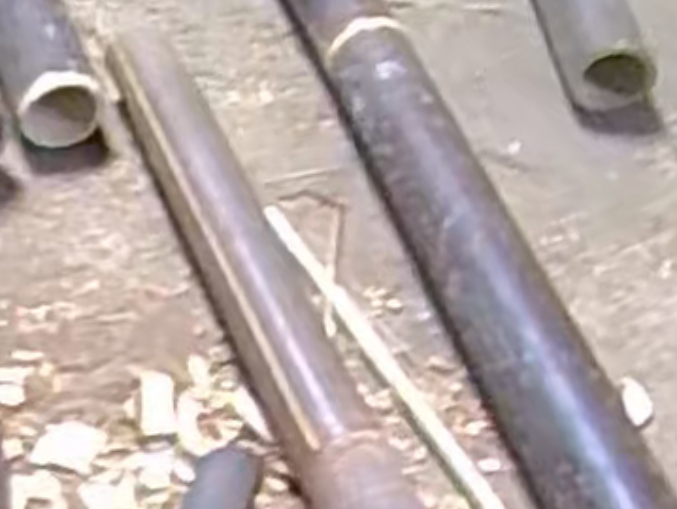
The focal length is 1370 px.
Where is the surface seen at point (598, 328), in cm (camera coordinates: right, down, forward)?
(16.8, 4.8, 88.8)

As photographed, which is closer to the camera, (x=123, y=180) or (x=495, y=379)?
(x=495, y=379)

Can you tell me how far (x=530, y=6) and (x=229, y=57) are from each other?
0.815 feet

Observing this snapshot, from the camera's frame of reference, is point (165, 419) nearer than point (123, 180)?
Yes

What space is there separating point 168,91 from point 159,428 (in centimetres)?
29.1

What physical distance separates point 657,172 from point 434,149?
17.7 cm

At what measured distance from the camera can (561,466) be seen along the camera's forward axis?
74.1cm

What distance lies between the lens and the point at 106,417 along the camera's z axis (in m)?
0.817

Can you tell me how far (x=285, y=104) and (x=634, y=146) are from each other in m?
0.260

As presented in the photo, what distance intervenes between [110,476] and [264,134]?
1.009 feet

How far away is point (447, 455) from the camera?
2.664ft

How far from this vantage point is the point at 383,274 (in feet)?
2.973

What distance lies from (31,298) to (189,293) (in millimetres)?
100

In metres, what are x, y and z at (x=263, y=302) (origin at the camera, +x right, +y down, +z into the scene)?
(-0.046, 0.029, 0.848)

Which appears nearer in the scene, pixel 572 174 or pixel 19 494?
pixel 19 494

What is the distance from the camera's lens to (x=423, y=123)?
934 millimetres

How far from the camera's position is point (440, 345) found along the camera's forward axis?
0.883m

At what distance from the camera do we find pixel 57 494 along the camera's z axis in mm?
776

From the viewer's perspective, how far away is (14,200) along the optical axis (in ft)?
3.056

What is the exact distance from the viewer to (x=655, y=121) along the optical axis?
1.003m

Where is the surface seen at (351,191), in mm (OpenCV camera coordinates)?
(9, -44, 958)
